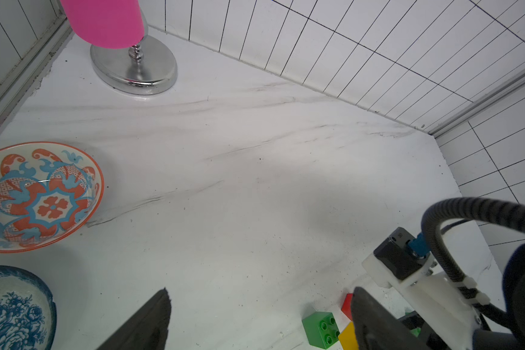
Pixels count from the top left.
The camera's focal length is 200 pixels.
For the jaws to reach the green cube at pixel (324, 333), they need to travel 2.9cm to the right, 0.1cm down and 1.4cm back.
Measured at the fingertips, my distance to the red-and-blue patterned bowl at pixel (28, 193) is 31.2cm.
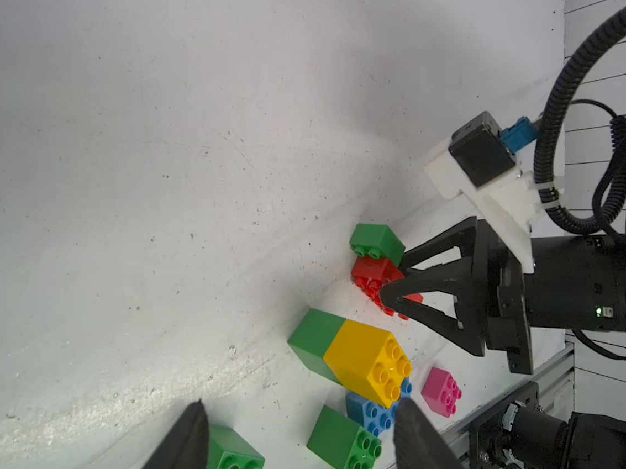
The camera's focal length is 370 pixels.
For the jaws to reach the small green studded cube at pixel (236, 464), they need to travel 2.7cm to the left, 12.0cm down and 5.8cm forward.
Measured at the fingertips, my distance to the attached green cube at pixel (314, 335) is 17.6cm.
